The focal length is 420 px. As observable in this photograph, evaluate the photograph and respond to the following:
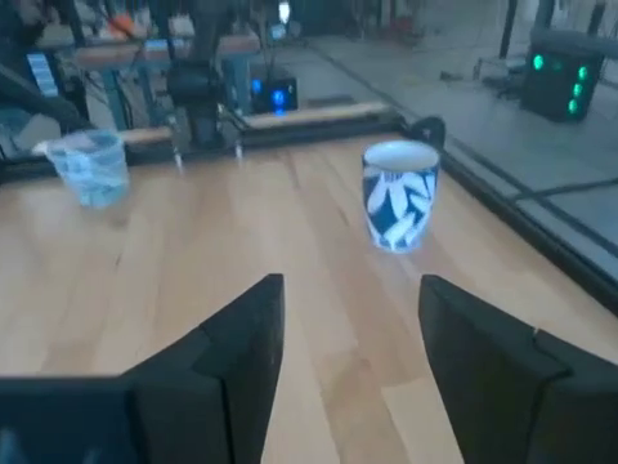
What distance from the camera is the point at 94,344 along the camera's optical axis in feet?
1.279

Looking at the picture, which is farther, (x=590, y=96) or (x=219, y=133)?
(x=590, y=96)

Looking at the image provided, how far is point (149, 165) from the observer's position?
72.9cm

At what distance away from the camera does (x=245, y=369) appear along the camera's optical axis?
68 mm

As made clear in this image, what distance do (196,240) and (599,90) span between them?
3.880 metres

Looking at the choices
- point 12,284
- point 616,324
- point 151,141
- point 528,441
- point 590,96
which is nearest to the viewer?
point 528,441

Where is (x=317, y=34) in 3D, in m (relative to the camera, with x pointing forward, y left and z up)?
(4.234, -0.083, 2.007)

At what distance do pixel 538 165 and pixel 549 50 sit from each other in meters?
1.238

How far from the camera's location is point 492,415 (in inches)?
2.79

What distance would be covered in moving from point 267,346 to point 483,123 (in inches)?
136.58

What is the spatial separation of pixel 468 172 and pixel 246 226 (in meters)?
0.340

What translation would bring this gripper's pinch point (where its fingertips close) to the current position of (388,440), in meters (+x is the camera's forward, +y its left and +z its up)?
(0.195, -0.047, -0.133)

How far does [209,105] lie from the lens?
2.345 ft

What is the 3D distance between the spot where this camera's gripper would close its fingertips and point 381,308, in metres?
0.318

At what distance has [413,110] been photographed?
3452mm

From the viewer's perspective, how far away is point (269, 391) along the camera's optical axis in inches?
3.49

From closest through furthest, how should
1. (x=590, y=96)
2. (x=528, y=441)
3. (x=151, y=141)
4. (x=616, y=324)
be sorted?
(x=528, y=441) < (x=616, y=324) < (x=151, y=141) < (x=590, y=96)

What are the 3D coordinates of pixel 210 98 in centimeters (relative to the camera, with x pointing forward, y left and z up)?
(69.8, 16.5, 22.3)

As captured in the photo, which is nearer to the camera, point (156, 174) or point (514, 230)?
point (514, 230)

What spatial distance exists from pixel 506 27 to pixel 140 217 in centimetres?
432.6

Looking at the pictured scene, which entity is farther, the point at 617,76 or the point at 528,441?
the point at 617,76

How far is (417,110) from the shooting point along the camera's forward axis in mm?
3477

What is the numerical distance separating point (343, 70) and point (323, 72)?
0.748ft

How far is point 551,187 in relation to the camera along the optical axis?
2314 mm

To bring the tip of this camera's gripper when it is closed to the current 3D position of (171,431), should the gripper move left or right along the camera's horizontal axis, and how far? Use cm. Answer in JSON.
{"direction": "left", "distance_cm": 2.4}

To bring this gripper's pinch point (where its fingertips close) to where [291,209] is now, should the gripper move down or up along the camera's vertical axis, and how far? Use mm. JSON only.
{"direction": "up", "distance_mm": 49}

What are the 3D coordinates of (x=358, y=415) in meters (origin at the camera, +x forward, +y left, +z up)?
(0.321, -0.038, -0.141)
